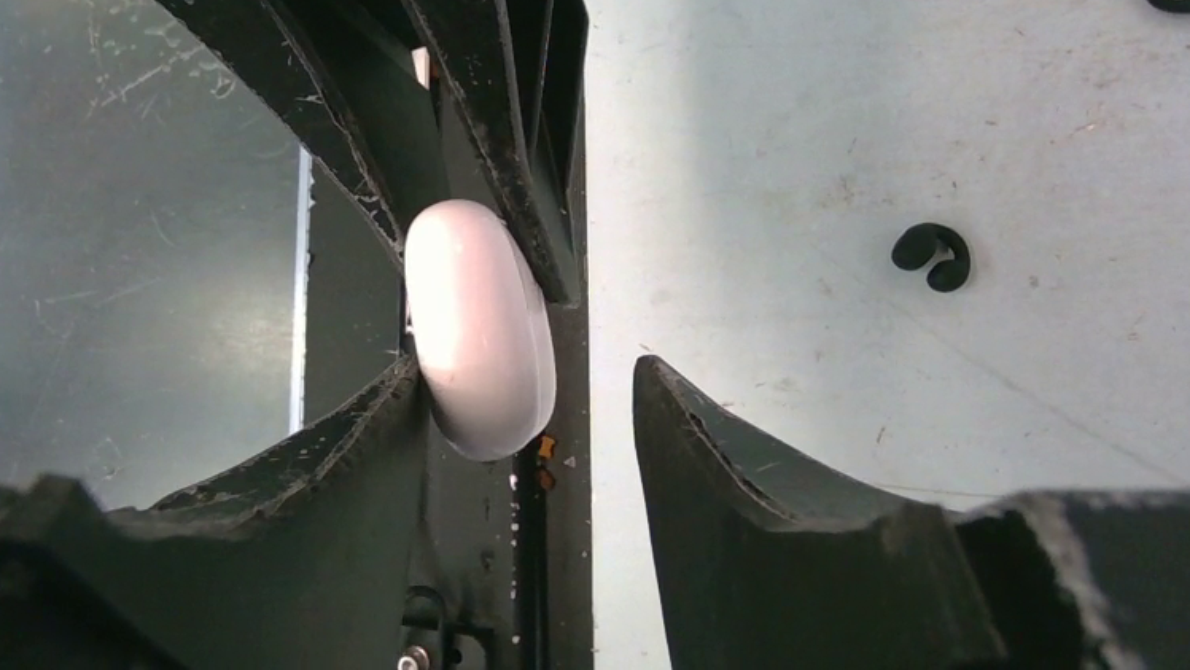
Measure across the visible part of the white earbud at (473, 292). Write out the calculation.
Physical size ≈ 5.2 cm
Edges: (455, 201), (505, 455)
Size in pixels = √((505 - 455)² + (455 - 201)²) = 259 px
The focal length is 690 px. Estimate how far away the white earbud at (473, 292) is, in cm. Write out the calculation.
Depth = focal length × physical size / size in pixels = 690 × 5.2 / 259 = 13.9 cm
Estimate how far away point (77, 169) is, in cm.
45.0
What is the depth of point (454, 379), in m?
0.130
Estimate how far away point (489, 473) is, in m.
0.311
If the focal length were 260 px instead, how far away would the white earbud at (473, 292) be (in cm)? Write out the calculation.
Depth = focal length × physical size / size in pixels = 260 × 5.2 / 259 = 5.2 cm
